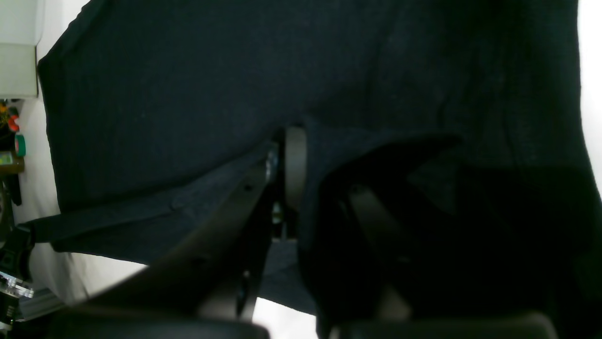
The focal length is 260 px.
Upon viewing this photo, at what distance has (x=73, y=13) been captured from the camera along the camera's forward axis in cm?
41.3

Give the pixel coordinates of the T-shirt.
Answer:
(188, 85)

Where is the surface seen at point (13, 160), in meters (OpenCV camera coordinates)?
(-0.732, -0.023, 0.643)

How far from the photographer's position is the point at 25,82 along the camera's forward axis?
0.502m

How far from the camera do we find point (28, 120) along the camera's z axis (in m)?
0.591

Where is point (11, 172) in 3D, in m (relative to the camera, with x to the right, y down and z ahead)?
(-0.746, 0.006, 0.650)

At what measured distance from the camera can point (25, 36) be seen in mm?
482

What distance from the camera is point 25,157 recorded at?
0.635m

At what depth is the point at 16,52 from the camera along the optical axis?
482mm

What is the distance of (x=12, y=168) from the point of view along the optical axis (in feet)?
2.117

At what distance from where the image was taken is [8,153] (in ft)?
2.115
